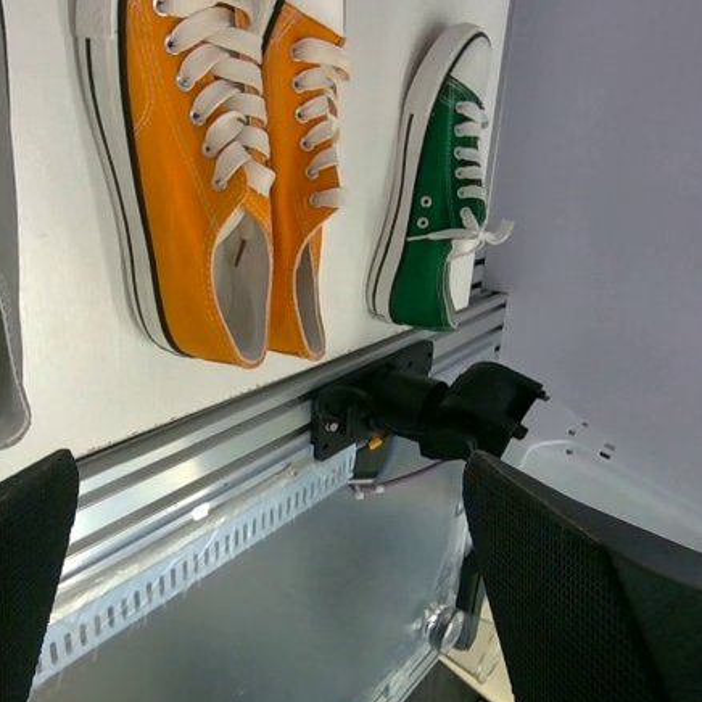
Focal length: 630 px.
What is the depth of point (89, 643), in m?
0.420
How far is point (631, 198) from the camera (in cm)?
70.1
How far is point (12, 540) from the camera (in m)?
0.111
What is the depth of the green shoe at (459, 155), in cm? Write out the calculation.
Physical size ≈ 25.2 cm
Endpoints: (425, 325), (484, 32)
Size in pixels = sqrt((484 - 425)^2 + (325 - 32)^2) = 299 px
Distance = focal length * physical size / size in pixels = 630 * 25.2 / 299 = 53.1 cm
